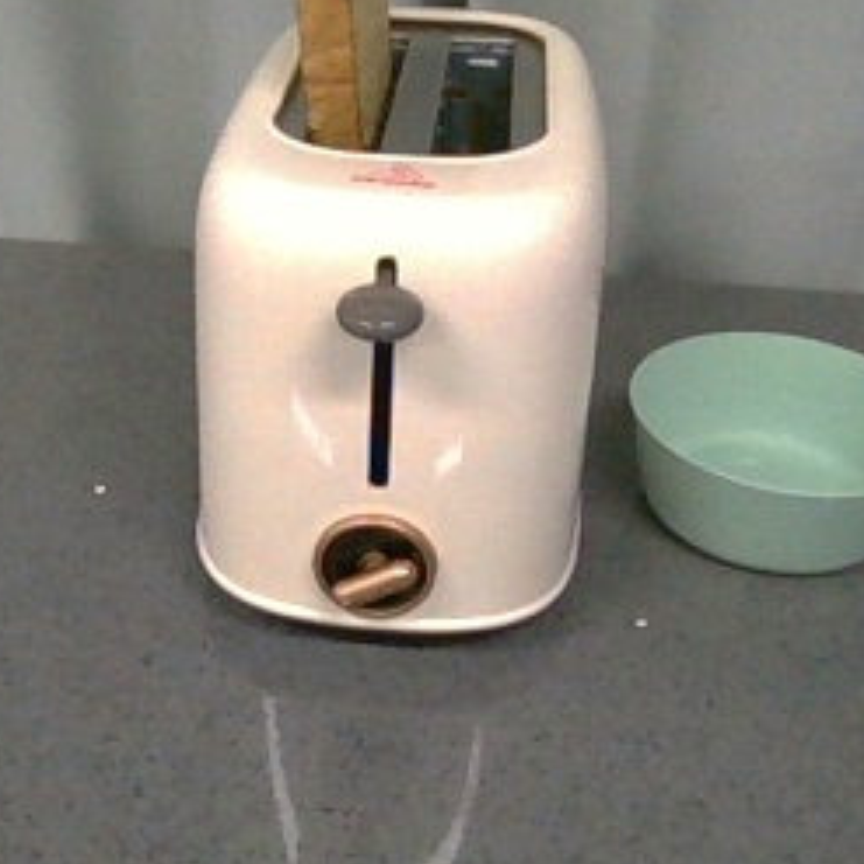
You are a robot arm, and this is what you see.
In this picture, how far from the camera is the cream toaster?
385 mm
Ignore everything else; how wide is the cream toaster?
121 mm
